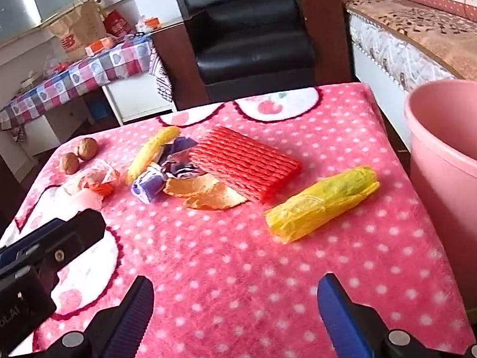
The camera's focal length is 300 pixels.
Can you estimate how wide the yellow wrapper located at 324,200 actually is, in cm? Leave out the unit.
3.1

Say the depth of the yellow wrapper located at 324,200. [cm] Leave out the unit.
22.2

Could you estimate how far the black armchair located at 251,42 is from the camera, in cm? Leave out the unit.
130.1

